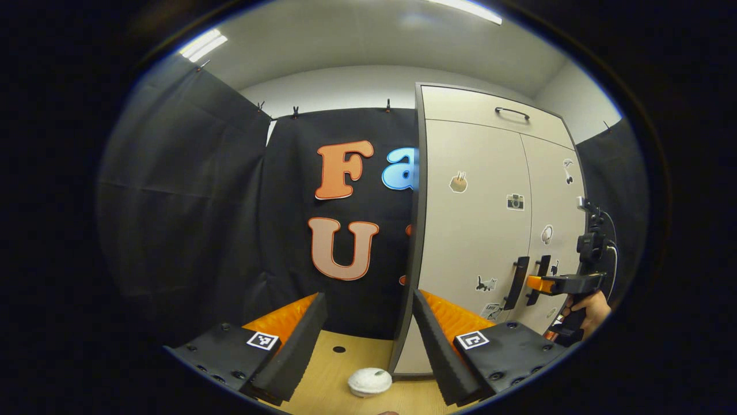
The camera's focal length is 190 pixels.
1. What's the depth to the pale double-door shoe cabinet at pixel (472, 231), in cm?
Somewhere near 33.0 cm.
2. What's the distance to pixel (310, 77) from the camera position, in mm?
Roughly 1394 mm from the viewpoint.
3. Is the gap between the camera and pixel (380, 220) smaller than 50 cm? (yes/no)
no
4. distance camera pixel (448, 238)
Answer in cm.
Close to 34.0 cm.
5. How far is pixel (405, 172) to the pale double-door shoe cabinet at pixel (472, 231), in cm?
Straight line: 54.5 cm.
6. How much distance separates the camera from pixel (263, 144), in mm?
I'd say 829 mm.
